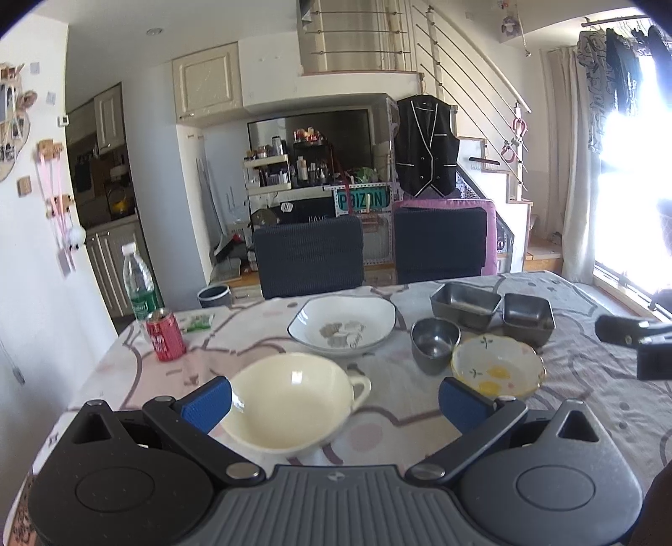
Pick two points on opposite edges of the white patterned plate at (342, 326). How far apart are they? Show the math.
True span ≈ 20.4 cm
Edges: (290, 324), (393, 328)
Span in pixels = sqrt((393 - 290)^2 + (328 - 324)^2) = 103 px
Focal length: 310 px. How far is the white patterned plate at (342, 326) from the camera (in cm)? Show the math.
Distance = focal length * true span / span in pixels = 310 * 20.4 / 103 = 61.4 cm
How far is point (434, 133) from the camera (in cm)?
184.8
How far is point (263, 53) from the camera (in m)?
1.535
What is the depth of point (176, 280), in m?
2.262
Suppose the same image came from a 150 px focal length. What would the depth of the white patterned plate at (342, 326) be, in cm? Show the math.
Distance = focal length * true span / span in pixels = 150 * 20.4 / 103 = 29.7 cm
